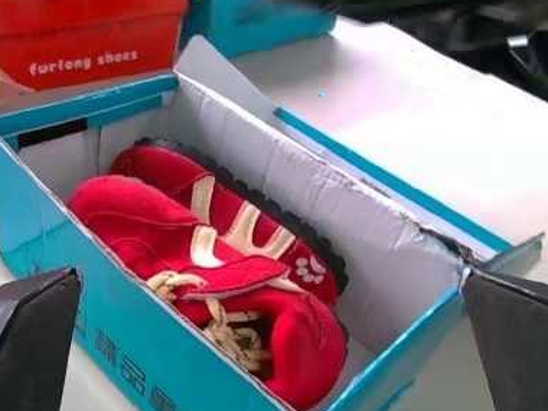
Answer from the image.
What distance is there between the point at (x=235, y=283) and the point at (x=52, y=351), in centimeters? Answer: It's about 13.9 centimeters.
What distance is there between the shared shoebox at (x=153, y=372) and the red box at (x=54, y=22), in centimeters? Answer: It's about 29.5 centimeters.
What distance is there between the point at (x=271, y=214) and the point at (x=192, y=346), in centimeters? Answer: It's about 11.3 centimeters.
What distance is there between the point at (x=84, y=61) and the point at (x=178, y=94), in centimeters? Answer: It's about 15.6 centimeters.
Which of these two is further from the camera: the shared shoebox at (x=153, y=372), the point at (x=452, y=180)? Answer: I'd go with the point at (x=452, y=180).
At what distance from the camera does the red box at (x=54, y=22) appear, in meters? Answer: 0.406 meters from the camera.
